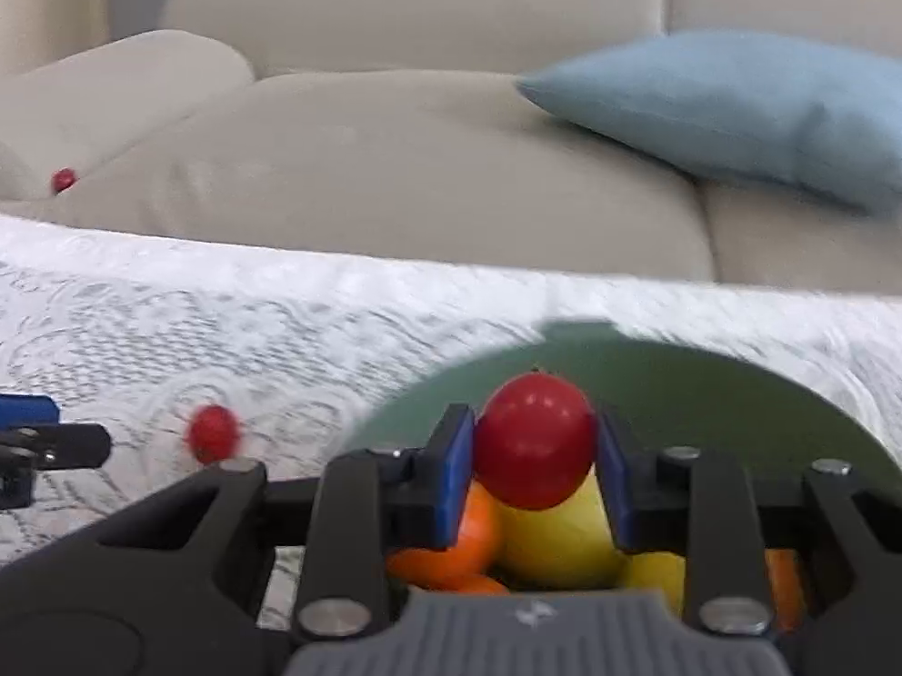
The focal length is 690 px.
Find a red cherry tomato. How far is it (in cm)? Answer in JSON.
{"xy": [537, 424], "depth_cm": 13.1}
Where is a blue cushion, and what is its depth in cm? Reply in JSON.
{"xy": [851, 124], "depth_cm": 57.0}
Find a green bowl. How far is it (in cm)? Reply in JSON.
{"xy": [679, 395], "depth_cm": 26.9}
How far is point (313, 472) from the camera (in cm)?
30.7
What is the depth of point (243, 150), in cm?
69.8
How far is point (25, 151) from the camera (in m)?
0.667
